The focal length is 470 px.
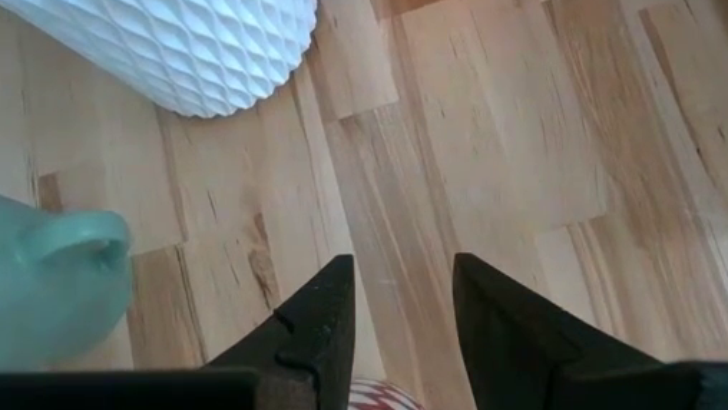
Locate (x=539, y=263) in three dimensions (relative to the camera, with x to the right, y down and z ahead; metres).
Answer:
(0.087, 0.029, 0.230)

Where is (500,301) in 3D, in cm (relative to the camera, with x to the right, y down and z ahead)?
(2.3, 1.6, 7.9)

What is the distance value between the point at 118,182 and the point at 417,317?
0.618ft

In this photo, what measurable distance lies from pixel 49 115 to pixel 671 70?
1.168 ft

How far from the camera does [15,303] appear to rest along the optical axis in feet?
0.573

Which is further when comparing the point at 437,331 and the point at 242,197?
the point at 242,197

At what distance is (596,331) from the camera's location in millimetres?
69

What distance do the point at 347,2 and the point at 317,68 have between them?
0.043 meters

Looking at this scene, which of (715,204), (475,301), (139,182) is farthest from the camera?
(139,182)

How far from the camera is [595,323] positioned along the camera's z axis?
222mm

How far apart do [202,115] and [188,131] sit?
0.019m

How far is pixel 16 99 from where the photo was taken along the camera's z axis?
290 mm

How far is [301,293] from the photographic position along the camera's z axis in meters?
0.082

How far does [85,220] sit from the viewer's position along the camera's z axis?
7.33 inches

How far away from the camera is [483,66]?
24.9cm

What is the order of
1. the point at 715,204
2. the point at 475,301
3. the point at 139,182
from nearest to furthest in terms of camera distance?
the point at 475,301 < the point at 715,204 < the point at 139,182

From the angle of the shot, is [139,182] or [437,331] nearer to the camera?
[437,331]

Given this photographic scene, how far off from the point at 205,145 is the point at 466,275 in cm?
21.1

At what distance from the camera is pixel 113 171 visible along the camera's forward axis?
27.2 cm

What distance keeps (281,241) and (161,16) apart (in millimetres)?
125

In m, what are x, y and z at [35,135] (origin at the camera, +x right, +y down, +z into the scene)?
(-0.204, -0.043, 0.284)

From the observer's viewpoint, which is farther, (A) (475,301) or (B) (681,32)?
(B) (681,32)

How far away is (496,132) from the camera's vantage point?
24.2 cm
